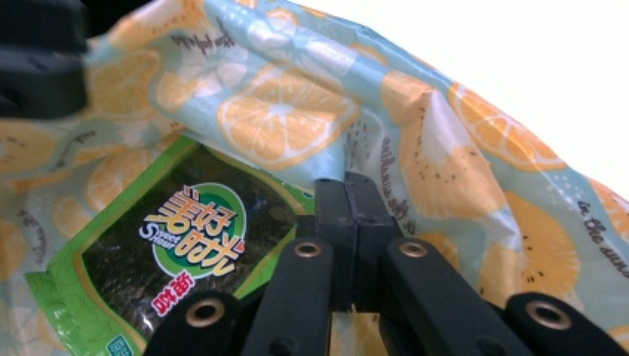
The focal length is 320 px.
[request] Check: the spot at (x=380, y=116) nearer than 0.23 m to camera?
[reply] Yes.
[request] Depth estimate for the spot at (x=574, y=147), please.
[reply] 0.163 m.
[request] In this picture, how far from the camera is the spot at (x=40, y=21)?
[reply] 0.114 m.
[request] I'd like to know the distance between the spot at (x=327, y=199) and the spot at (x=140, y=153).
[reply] 0.150 m.
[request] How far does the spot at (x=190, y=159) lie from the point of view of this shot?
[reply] 0.184 m.
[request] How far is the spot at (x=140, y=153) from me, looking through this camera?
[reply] 0.189 m.
